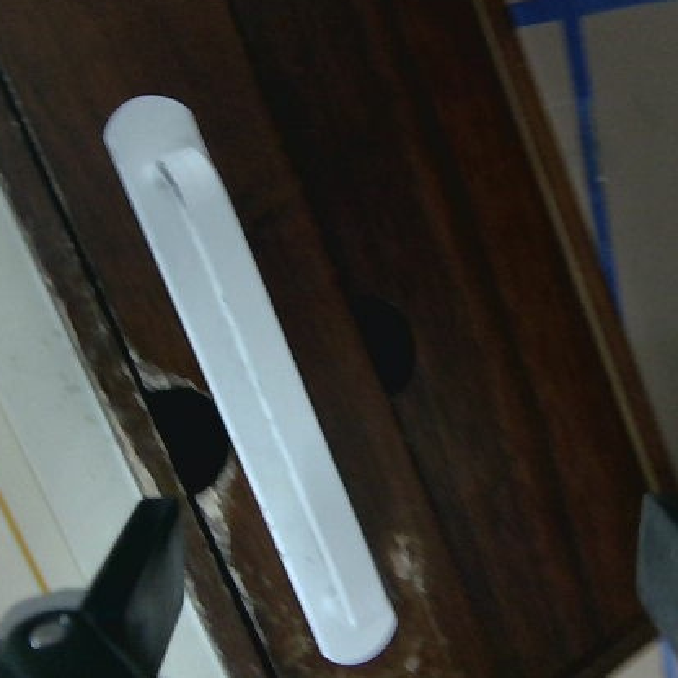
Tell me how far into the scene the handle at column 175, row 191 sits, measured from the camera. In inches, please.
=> The camera is 9.0 in from the handle at column 175, row 191.
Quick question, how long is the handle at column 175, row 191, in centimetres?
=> Around 21.2 cm, longest side.
